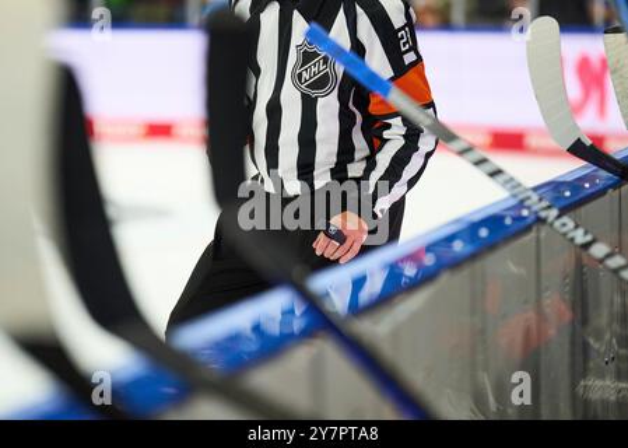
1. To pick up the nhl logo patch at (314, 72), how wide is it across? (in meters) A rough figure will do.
0.1
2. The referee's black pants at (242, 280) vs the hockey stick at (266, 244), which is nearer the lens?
hockey stick
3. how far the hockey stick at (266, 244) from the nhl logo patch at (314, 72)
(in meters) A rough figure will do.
0.8
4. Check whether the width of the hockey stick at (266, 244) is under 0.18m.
Yes.
